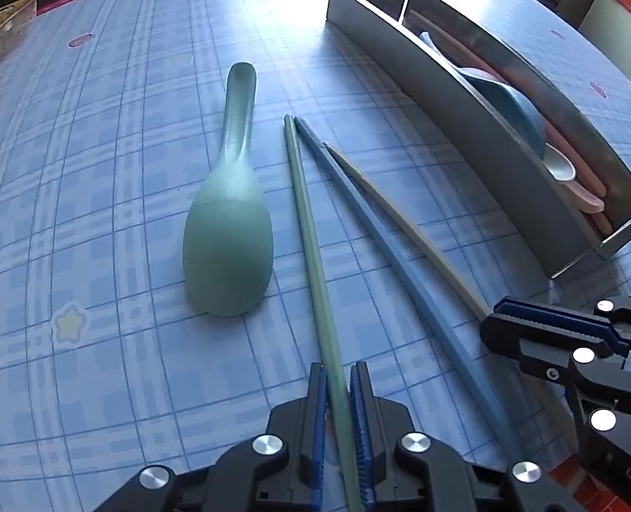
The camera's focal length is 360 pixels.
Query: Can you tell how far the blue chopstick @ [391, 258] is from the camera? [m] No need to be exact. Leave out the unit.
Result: 0.15
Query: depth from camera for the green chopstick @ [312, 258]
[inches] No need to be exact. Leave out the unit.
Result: 6
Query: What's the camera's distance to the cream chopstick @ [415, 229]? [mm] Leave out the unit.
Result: 158
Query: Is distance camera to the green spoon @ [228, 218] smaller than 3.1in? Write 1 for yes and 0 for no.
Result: 0
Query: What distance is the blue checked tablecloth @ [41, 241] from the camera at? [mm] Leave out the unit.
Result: 142
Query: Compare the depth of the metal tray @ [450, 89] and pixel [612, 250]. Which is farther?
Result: metal tray @ [450, 89]
